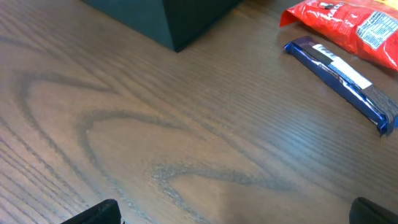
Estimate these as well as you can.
the dark blue bar near (343, 77) horizontal offset from tool tip	right: 4 inches
the dark blue bar near (343, 77) forward separation from the gripper tips along the gripper's pointing direction	6 inches
vertical end effector jog to the dark blue bar near (343, 77) in wrist frame	up: 1 inch
